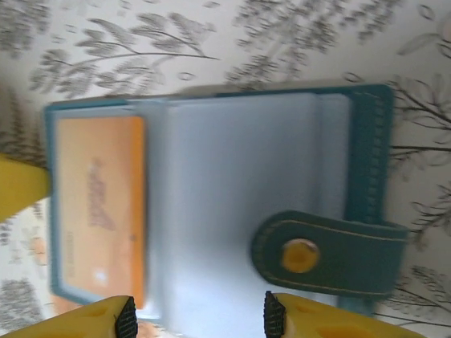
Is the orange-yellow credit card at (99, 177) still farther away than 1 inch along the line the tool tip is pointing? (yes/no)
yes
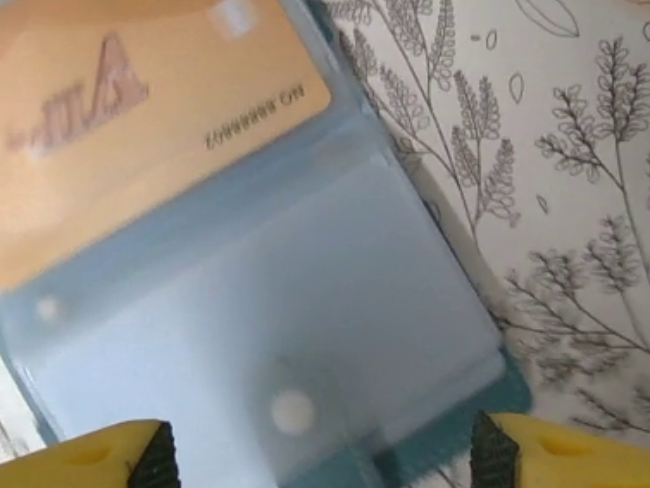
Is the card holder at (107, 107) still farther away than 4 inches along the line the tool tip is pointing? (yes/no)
no
